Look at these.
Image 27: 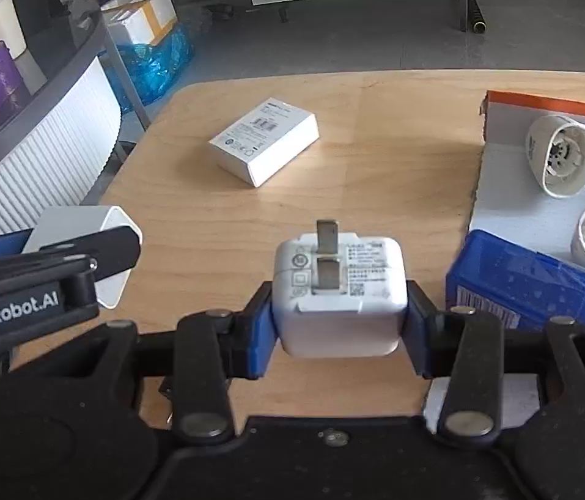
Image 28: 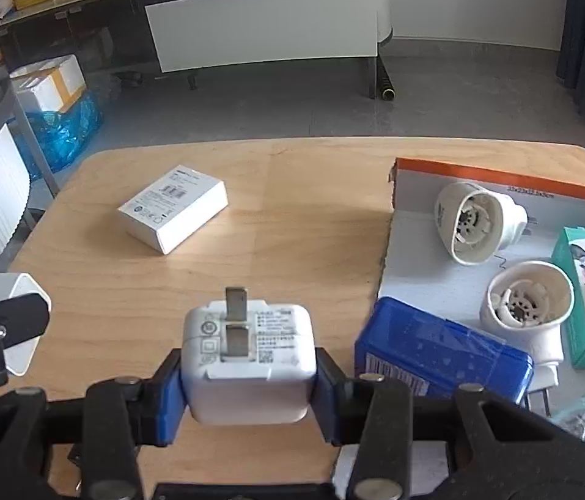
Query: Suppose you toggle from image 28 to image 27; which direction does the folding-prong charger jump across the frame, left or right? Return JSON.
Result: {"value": "right"}
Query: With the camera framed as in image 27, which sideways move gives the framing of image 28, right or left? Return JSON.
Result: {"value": "right"}
